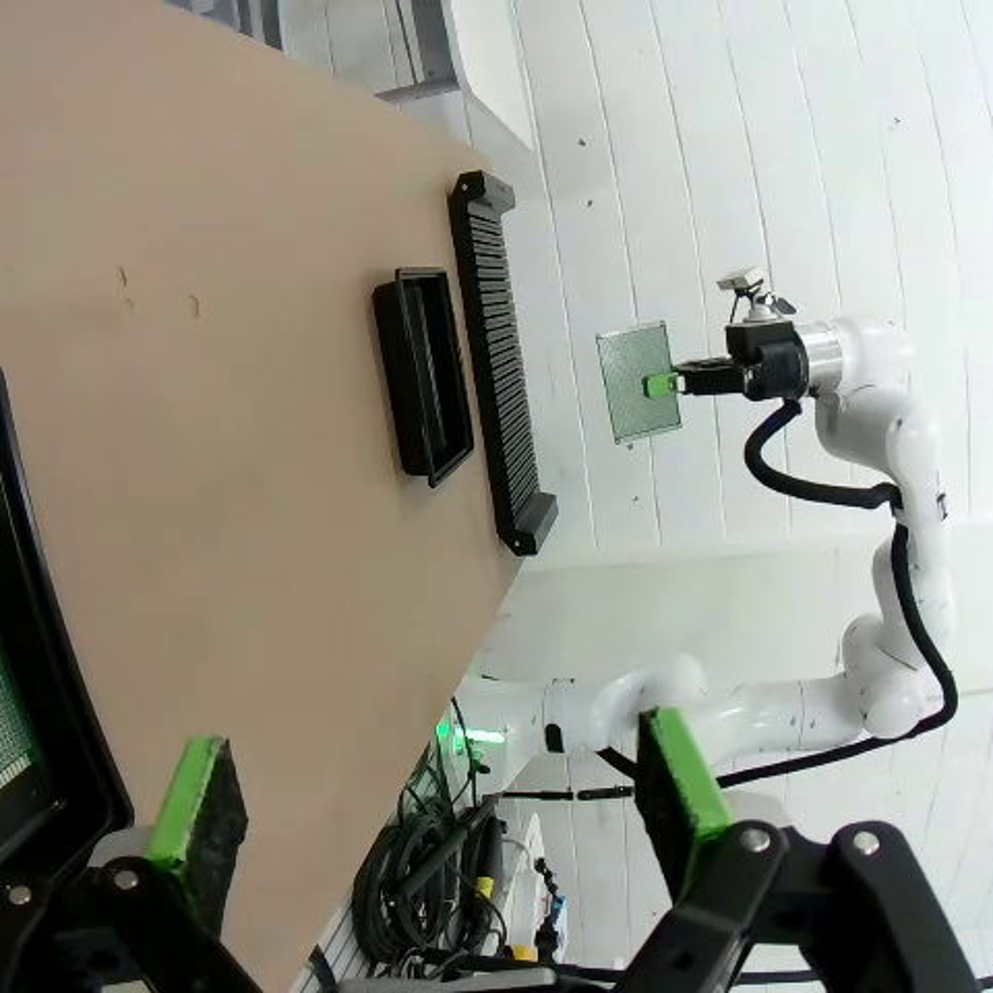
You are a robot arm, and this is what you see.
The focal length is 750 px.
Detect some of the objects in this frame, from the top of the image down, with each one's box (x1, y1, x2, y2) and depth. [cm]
- black slotted rack: [449, 172, 556, 556]; 97.6 cm
- small black plastic tray: [372, 269, 474, 486]; 69.0 cm

